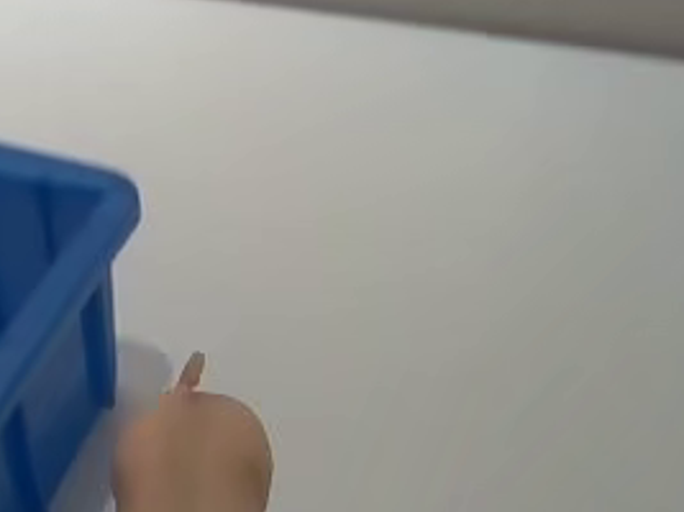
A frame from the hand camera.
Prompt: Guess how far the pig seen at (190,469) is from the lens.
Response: 0.172 m.

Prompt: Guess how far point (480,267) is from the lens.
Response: 0.380 m.

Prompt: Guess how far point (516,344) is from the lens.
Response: 0.350 m.

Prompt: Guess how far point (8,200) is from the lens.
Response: 0.284 m.

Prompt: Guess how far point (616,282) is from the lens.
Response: 0.380 m.

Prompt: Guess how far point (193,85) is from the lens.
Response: 0.464 m.

